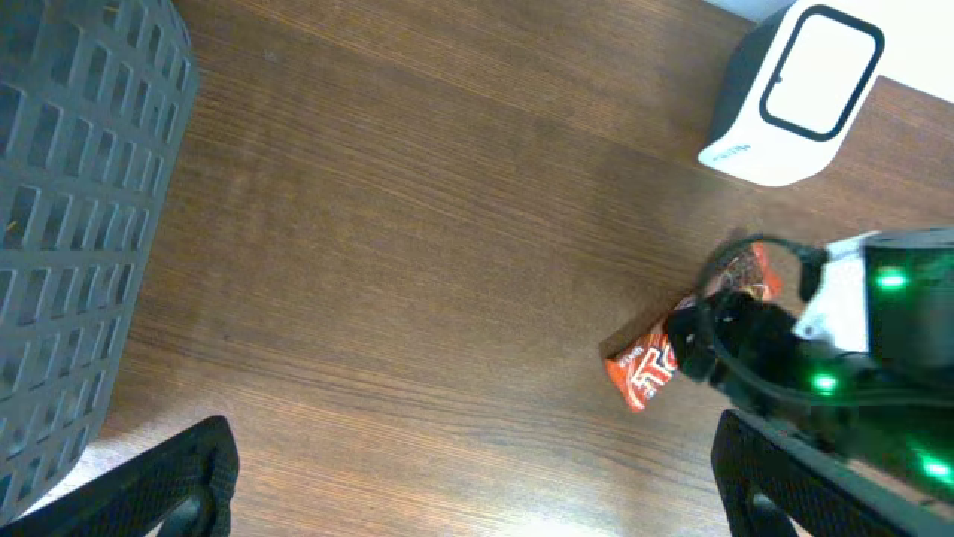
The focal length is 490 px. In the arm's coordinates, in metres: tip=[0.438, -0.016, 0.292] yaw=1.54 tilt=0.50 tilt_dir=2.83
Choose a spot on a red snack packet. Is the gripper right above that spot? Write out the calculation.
Red snack packet: pixel (750, 278)
Spot straight below the gripper: (420, 319)
Offset right in the image ~ 0.291 m
Offset up in the image ~ 0.037 m
Image right, in the arm's axes = (cos(yaw), sin(yaw)) = (cos(1.54), sin(1.54)) = (0.031, 1.000)
Image up, in the arm's axes = (-sin(yaw), cos(yaw)) = (-1.000, 0.031)
Move = offset right * image right + offset up * image up = 0.291 * (0.031, 1.000) + 0.037 * (-1.000, 0.031) = (-0.028, 0.292) m
Goal = tip + move = (0.438, -0.016) + (-0.028, 0.292) = (0.410, 0.276) m
Distance to move = sqrt((-0.028)**2 + 0.292**2) = 0.293 m
Lined up (within 0.02 m)? 0.293 >= 0.02, so no
